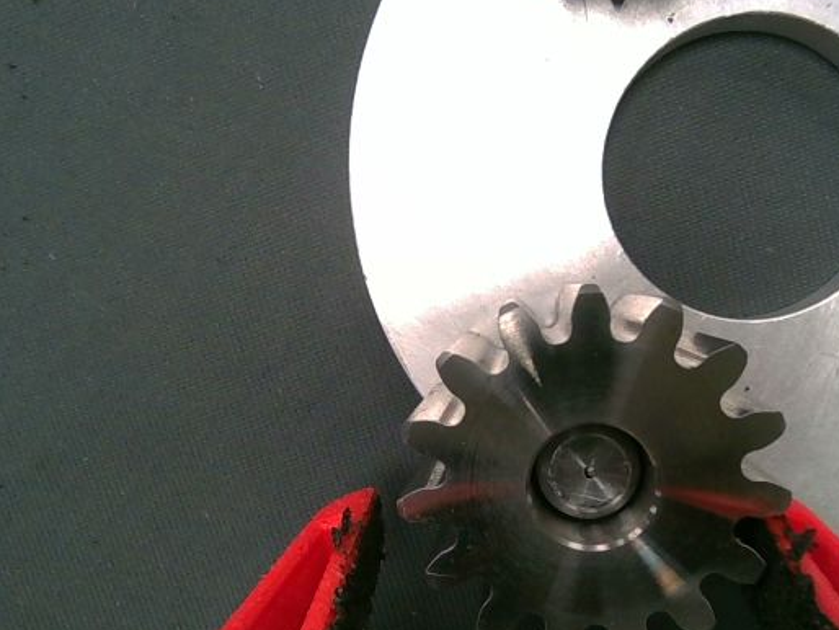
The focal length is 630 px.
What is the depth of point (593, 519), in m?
0.083
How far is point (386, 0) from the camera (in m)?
0.105
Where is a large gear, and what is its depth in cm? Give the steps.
Location: (596, 470)
Opposite edges: (537, 614), (663, 299)
Apparent size = sqrt((663 - 537)**2 + (614 - 299)**2) = 339 px
Real size ~ 4.4 cm
Distance = focal length * real size / apparent size = 630 * 4.4 / 339 = 8.2 cm
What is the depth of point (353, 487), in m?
0.120
